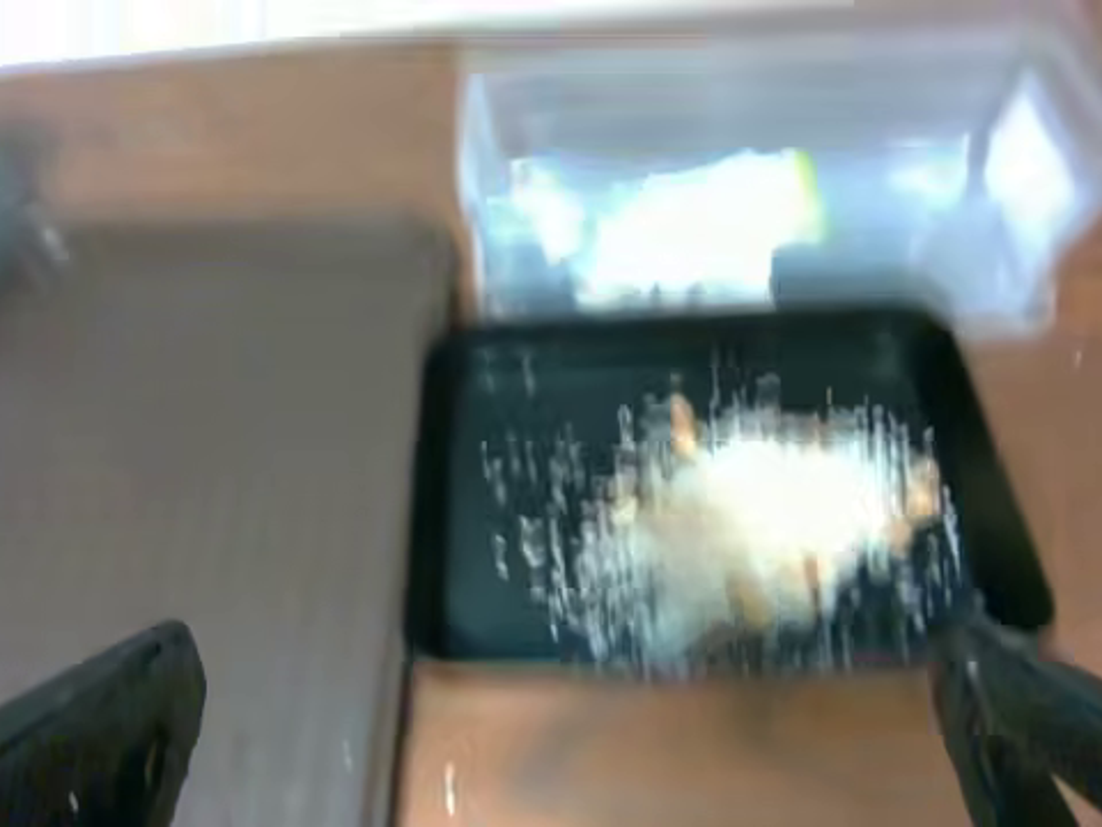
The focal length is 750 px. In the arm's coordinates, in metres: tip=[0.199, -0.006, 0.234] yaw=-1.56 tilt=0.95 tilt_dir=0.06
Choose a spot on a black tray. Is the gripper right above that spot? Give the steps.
Black tray: pixel (538, 382)
Going straight down, the gripper lands at: (594, 792)
Gap right in the picture ≈ -0.029 m
Gap up in the picture ≈ 0.205 m
Picture right, in the arm's axes = (cos(yaw), sin(yaw)) = (cos(-1.56), sin(-1.56)) = (0.011, -1.000)
Picture up, in the arm's axes = (-sin(yaw), cos(yaw)) = (1.000, 0.011)
Move = gap right × picture right + gap up × picture up = -0.029 × (0.011, -1.000) + 0.205 × (1.000, 0.011) = (0.205, 0.031) m
Goal = tip + move = (0.199, -0.006) + (0.205, 0.031) = (0.404, 0.025) m
Length of the move = √(0.205² + 0.031²) = 0.207 m
Lined up (within 0.02 m)? 0.207 ≥ 0.02, so no
